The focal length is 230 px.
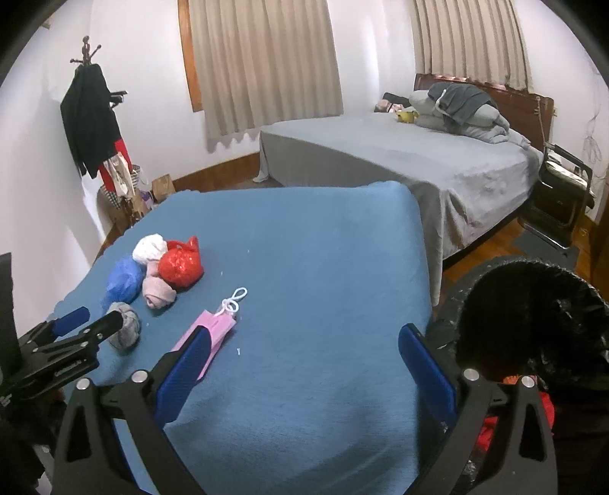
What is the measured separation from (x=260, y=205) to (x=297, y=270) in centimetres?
19.7

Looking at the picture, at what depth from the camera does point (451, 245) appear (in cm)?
74.7

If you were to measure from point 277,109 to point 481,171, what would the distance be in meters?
2.15

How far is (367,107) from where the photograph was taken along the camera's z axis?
2.59m

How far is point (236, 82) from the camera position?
1.76m

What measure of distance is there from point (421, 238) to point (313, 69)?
2663 mm

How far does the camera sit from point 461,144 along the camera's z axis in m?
0.94

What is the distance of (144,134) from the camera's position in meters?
1.68

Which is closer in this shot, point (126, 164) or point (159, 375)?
point (159, 375)

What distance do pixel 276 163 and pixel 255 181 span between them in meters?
0.36

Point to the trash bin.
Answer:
(533, 305)

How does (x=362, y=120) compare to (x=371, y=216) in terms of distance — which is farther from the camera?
(x=362, y=120)

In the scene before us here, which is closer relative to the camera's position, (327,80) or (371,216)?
(371,216)

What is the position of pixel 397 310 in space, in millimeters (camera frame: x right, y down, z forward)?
(87, 49, 204)

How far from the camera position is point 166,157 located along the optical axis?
6.343 ft

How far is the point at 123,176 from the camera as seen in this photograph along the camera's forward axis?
1.21m

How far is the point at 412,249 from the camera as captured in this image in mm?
274

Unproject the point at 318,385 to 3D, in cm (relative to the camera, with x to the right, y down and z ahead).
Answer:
(1.0, 9.7, 16.0)
